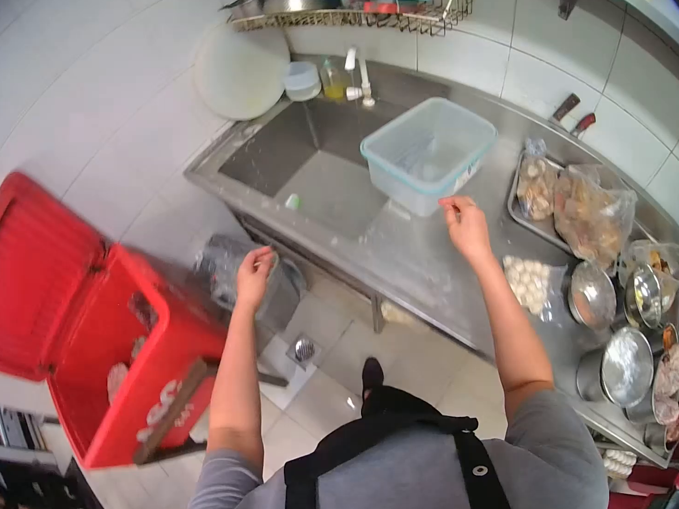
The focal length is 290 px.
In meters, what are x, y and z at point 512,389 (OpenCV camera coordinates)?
(0.254, 0.192, 0.324)

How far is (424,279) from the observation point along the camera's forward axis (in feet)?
2.080

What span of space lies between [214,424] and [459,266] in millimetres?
605

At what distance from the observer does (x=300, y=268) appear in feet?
4.742

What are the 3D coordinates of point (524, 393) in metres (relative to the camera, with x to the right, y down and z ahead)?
(0.248, 0.179, 0.284)

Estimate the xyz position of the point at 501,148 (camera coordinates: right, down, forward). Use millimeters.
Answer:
(650, -428, 951)

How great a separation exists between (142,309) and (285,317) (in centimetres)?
74.3

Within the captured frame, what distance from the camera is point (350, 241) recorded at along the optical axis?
2.316 ft

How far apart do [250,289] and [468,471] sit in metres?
0.439

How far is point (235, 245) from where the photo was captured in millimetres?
1272

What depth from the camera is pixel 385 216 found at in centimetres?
72.2

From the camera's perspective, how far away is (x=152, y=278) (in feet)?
2.181

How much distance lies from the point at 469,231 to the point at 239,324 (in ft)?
1.334

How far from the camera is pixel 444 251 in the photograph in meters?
0.672

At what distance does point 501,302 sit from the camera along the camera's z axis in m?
0.365

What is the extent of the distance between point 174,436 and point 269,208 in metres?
0.778

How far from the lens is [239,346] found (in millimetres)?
426
